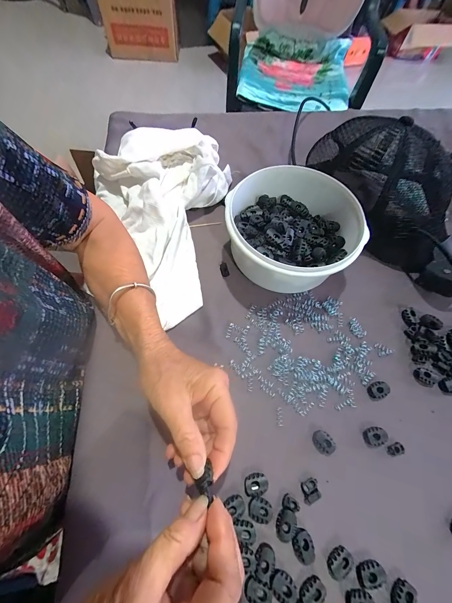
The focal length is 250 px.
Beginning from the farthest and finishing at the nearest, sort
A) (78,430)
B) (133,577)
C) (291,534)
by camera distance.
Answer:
(78,430), (291,534), (133,577)

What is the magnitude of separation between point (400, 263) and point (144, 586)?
413mm

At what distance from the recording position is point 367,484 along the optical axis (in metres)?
0.244

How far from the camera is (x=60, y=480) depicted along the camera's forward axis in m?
0.218

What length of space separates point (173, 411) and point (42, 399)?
0.121 m

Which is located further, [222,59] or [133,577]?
[222,59]

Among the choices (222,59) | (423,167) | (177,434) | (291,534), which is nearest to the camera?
(177,434)

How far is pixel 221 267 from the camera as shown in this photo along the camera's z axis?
33.5 centimetres

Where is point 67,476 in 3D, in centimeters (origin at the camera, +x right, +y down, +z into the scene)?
(-14.7, 16.2, 22.8)

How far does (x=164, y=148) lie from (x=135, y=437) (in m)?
0.379

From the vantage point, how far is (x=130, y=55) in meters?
1.437

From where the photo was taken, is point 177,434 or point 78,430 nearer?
point 177,434

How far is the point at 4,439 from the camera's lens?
0.171 m

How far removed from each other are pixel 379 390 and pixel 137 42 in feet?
6.645

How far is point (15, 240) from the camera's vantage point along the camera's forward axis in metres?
0.222

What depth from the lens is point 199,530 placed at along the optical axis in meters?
0.165

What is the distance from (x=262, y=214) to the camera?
326 millimetres

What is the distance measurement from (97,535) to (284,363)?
0.237m

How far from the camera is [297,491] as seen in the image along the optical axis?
23.8 centimetres

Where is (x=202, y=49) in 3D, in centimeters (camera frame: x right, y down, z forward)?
(-14.6, -157.2, 154.2)

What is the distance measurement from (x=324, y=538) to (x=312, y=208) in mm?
372

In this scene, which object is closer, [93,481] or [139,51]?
[93,481]

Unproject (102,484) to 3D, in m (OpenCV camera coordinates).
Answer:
(-0.118, 0.175, 0.236)
